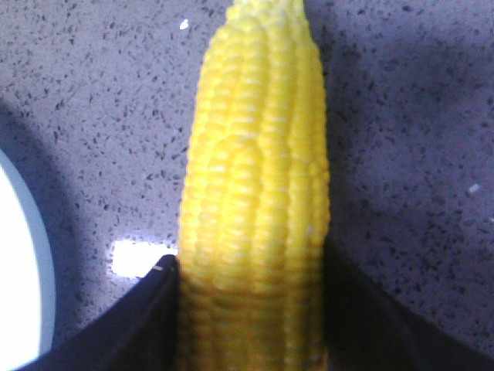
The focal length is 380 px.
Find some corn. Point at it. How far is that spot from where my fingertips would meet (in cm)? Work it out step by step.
Where the fingertips would meet: at (254, 281), depth ~ 11.7 cm
Corn: at (258, 194), depth ~ 10.0 cm
Ahead = object depth - fingertip depth = 10.0 - 11.7 = -1.7 cm
Right of the fingertips ~ 0.1 cm
Down from the fingertips ~ -2.7 cm
Distance = sqrt(ahead**2 + right**2 + down**2) = sqrt((-1.7)**2 + 0.1**2 + (-2.7)**2) = 3.2 cm
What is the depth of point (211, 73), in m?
0.114
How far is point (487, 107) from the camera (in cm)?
13.3
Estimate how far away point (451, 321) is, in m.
0.131
